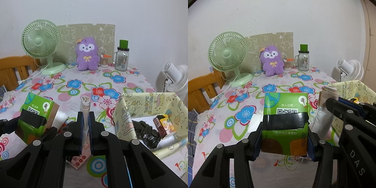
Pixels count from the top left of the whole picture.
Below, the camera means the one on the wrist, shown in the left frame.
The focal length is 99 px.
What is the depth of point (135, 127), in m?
0.201
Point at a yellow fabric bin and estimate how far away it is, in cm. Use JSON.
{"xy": [140, 106], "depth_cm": 22.9}
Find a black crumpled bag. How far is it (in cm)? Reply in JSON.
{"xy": [145, 132], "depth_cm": 18.0}
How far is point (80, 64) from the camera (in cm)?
56.2
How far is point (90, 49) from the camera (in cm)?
54.7
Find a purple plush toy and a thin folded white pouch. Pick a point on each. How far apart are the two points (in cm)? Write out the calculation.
Purple plush toy: at (87, 55), depth ≈ 54.3 cm
Thin folded white pouch: at (85, 108), depth ≈ 11.6 cm
Difference in the image plane ≈ 21.9 cm
Depth difference = 54.3 - 11.6 = 42.7 cm
Straight-line distance = √(difference in the image plane² + depth difference²) = √(21.9² + 42.7²) = 48.0 cm
